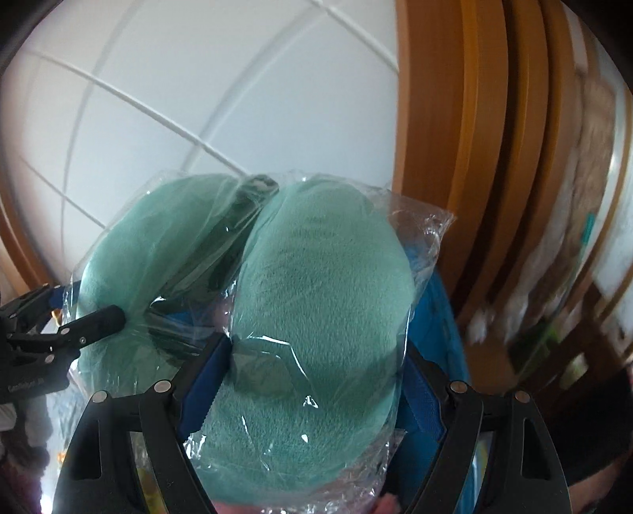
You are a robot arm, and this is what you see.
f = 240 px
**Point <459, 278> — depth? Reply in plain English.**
The photo places point <459, 278> at a depth of 0.589 meters.

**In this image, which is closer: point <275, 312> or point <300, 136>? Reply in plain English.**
Point <275, 312> and point <300, 136> differ in depth, and the closer of them is point <275, 312>.

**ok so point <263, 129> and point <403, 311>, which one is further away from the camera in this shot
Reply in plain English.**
Of the two, point <263, 129> and point <403, 311>, the farther is point <263, 129>.

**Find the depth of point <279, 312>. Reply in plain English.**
Point <279, 312> is at a depth of 0.100 meters.

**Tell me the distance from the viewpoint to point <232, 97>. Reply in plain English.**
Point <232, 97> appears at a camera distance of 0.410 meters.

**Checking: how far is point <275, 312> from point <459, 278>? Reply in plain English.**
Straight-line distance, point <275, 312> to point <459, 278>: 0.647 meters.

